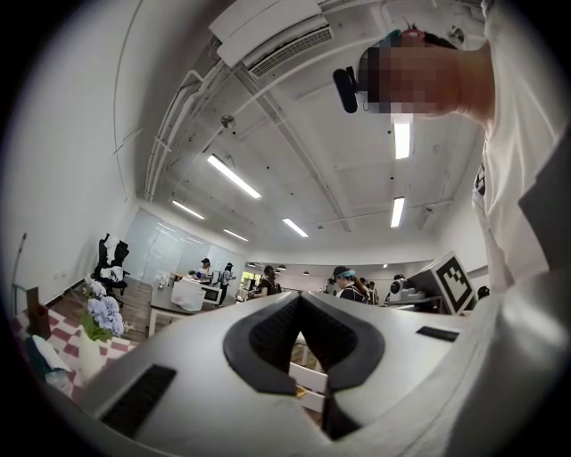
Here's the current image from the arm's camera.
Is pixel 336,136 in front of pixel 339,262, as seen from the camera? (yes/no)
Yes.
Which object, pixel 209,199 or pixel 183,152, has more distance to the camera?
Pixel 209,199.
i need the depth for pixel 355,217
Roughly is fine.
Maybe 3.6 m.
If I'm looking through this camera, how far away is pixel 269,194? Roughly is fine.
I'd say 3.7 m.
I'm wondering how far pixel 339,262 is from pixel 355,217. Roughly is fine.
Approximately 1.6 m.
I want to know how far pixel 183,152 is from pixel 209,199. Roughly is fine.
Close to 2.1 m.
I want to know how far pixel 360,159 is from the camera. Roughly is fine.
About 2.2 m.
